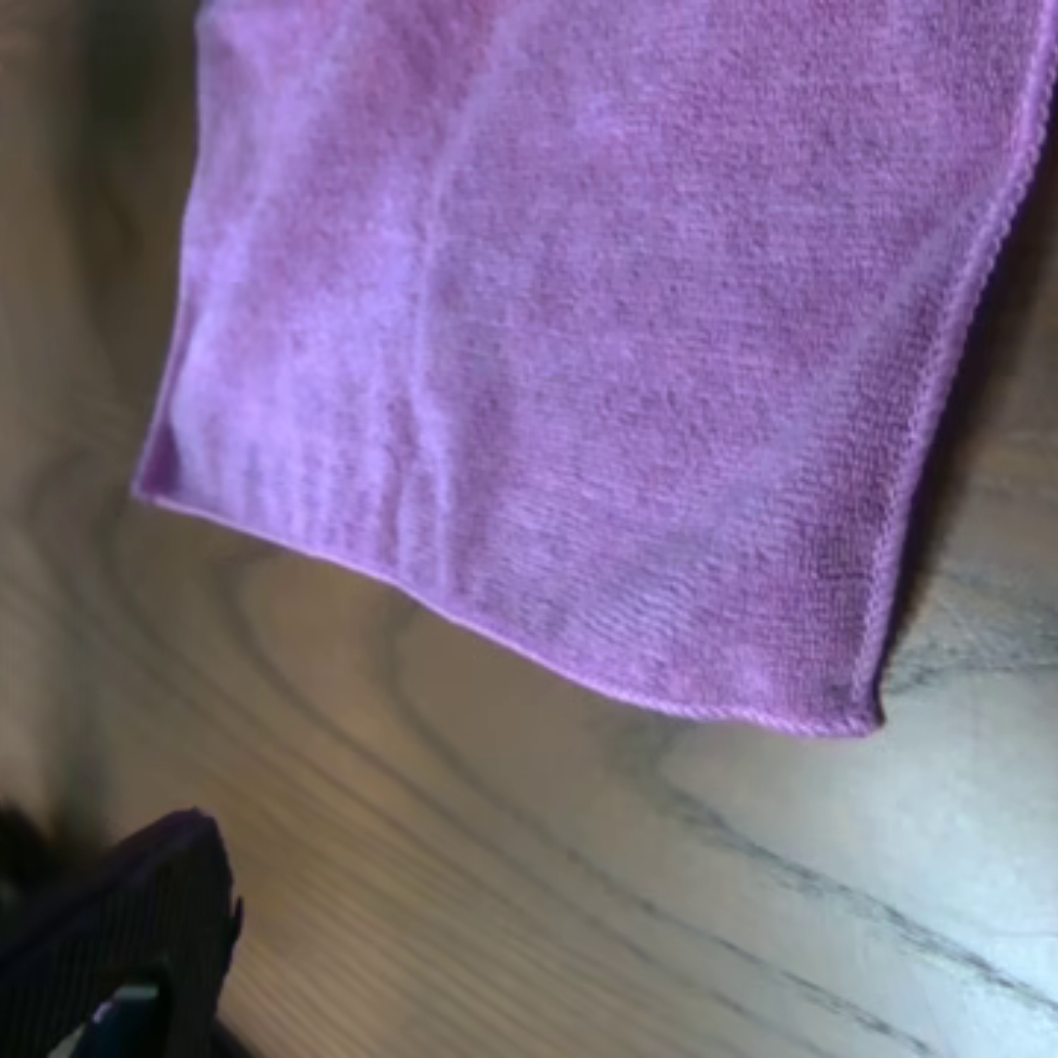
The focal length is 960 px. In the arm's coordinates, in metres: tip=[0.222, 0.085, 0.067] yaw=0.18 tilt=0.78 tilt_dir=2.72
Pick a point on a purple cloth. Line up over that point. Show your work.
Purple cloth: at (592, 230)
Going straight down, the gripper lands at: (963, 733)
Gap right in the image ~ -0.082 m
Gap up in the image ~ 0.096 m
Image right, in the arm's axes = (cos(yaw), sin(yaw)) = (cos(0.18), sin(0.18)) = (0.984, 0.179)
Image up, in the arm's axes = (-sin(yaw), cos(yaw)) = (-0.179, 0.984)
Move = gap right * image right + gap up * image up = -0.082 * (0.984, 0.179) + 0.096 * (-0.179, 0.984) = (-0.098, 0.080) m
Goal = tip + move = (0.222, 0.085) + (-0.098, 0.080) = (0.124, 0.165) m
Distance to move = sqrt((-0.098)**2 + 0.080**2) = 0.127 m
Lined up before moving (within 0.02 m)? 0.127 >= 0.02, so no
